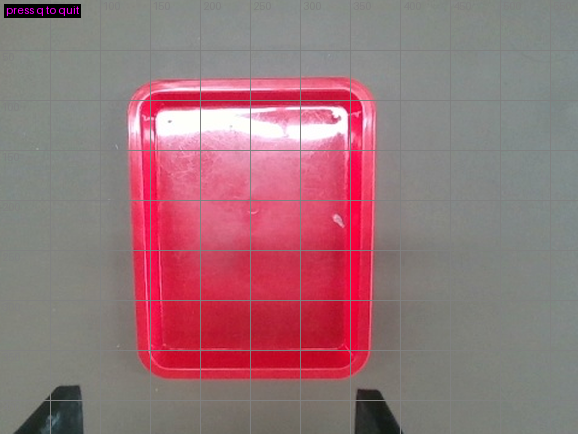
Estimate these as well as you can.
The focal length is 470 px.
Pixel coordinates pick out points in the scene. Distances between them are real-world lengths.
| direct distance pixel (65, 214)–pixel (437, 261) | 44 centimeters. |
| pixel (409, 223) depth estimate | 55 centimeters. |
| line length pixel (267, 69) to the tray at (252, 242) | 20 centimeters. |
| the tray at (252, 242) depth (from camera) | 54 centimeters. |
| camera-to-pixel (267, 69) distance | 53 centimeters. |
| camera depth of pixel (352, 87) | 50 centimeters. |
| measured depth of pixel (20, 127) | 52 centimeters. |
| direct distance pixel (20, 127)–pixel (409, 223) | 47 centimeters. |
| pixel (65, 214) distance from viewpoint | 53 centimeters. |
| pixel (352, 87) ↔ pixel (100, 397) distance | 47 centimeters. |
